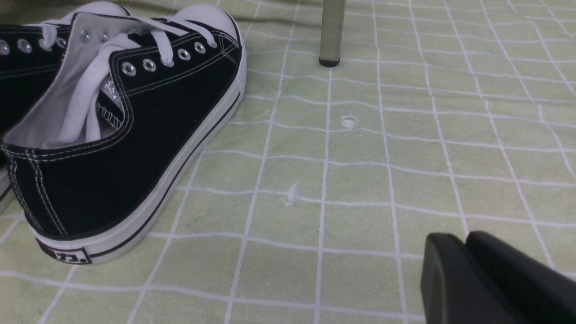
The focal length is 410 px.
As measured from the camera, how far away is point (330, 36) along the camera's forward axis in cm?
39.9

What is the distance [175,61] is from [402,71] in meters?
0.234

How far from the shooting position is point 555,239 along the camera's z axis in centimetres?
26.9

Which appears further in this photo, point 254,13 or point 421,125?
point 254,13

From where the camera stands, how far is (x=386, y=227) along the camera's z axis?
0.272 metres

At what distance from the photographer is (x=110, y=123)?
0.258 m

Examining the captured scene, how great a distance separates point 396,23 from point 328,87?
0.175m

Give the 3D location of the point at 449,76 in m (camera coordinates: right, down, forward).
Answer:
(0.164, -0.091, 0.415)

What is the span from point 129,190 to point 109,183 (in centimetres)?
1.5

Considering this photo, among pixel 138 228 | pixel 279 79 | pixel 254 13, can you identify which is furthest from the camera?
pixel 254 13

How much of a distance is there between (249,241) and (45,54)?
0.185 meters

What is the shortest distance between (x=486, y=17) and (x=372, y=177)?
353 mm

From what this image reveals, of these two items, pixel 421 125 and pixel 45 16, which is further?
pixel 45 16

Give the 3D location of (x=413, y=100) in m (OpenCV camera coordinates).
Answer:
(0.117, -0.061, 0.382)

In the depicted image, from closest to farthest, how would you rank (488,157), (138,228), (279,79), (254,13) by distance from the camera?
(138,228) → (488,157) → (279,79) → (254,13)

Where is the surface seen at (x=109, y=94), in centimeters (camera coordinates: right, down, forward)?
(-11.3, -4.5, 25.9)

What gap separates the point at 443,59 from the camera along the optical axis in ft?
1.449

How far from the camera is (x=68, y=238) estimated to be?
22.6 cm

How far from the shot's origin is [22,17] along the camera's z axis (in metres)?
0.502

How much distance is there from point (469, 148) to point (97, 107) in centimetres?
27.9

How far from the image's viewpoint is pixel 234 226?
0.270 meters

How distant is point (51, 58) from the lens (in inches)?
10.90

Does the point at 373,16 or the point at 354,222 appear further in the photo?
the point at 373,16
